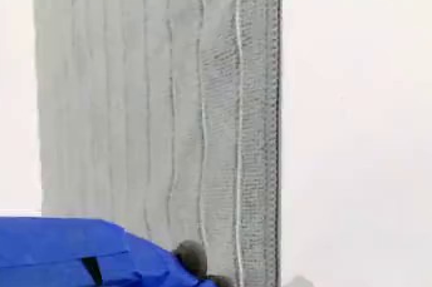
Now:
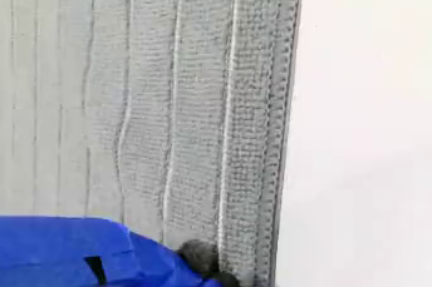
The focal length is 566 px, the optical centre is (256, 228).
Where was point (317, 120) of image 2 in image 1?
[305, 163]
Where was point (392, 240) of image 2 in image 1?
[363, 243]
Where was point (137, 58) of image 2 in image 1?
[181, 135]
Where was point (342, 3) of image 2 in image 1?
[312, 78]
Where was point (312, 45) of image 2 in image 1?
[296, 110]
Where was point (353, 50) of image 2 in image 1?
[323, 110]
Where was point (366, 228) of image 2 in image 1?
[345, 238]
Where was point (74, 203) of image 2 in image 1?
hidden
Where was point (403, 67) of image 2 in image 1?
[355, 117]
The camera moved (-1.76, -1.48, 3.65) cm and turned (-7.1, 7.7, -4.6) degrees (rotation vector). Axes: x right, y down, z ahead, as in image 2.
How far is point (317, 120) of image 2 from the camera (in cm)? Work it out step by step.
Match in image 1: (305, 163)
Lens distortion: small
Without the rotation = (305, 163) rotated by (7.1, -7.7, 4.6) degrees = (237, 92)
Disparity in x = 237 - 317 = -80 px
Pixels from centre = 237 - 256 = -19 px
Depth = (focal length · move right - pixels from centre · move ahead) / disparity = (566 · (-1.76) - (-19) · 3.65) / (-80) = (-996.16 - (-69.35)) / (-80) = -926.81 / (-80) = 11.6 cm
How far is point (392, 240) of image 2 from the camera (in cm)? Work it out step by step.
Match in image 1: (363, 243)
Lens distortion: small
Without the rotation = (363, 243) rotated by (7.1, -7.7, 4.6) degrees = (287, 178)
Disparity in x = 287 - 392 = -105 px
Pixels from centre = 287 - 256 = 31 px
Depth = (focal length · move right - pixels from centre · move ahead) / disparity = (566 · (-1.76) - 31 · 3.65) / (-105) = (-996.16 - 113.15) / (-105) = -1109.31 / (-105) = 10.6 cm
